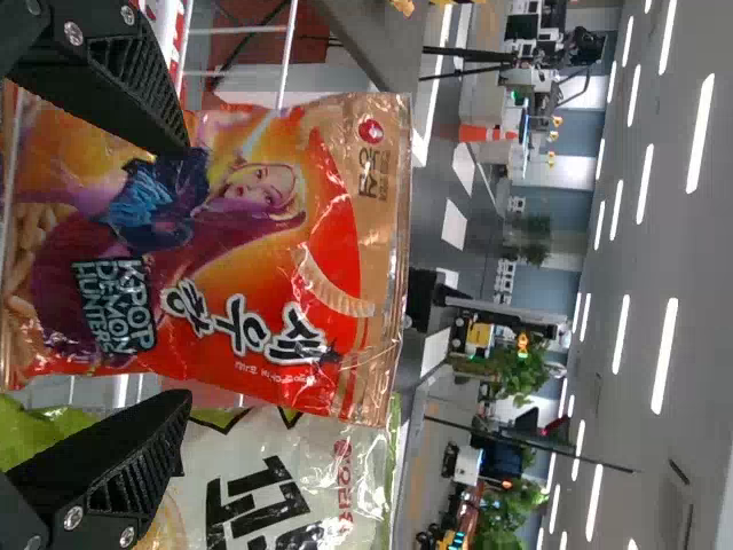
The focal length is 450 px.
**Question:** depth of the green-and-white bag at pixel [258, 470]
Use mm. A rough figure will do.
**Answer:** approx. 226 mm

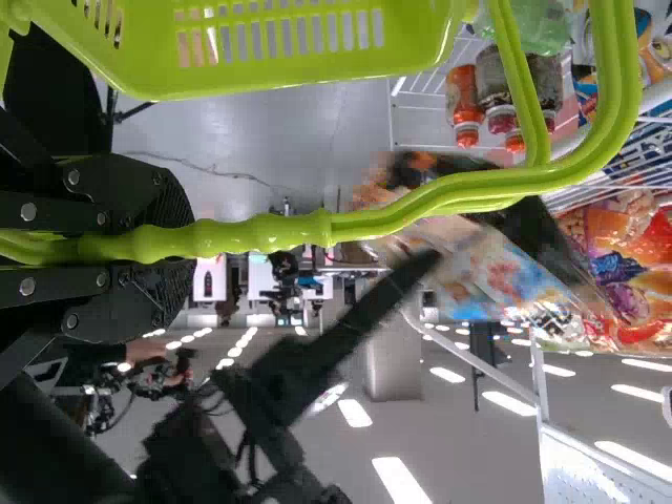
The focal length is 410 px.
**Question:** depth of the green handles at pixel [368, 225]
Use mm. A rough figure will do.
**Answer:** approx. 145 mm

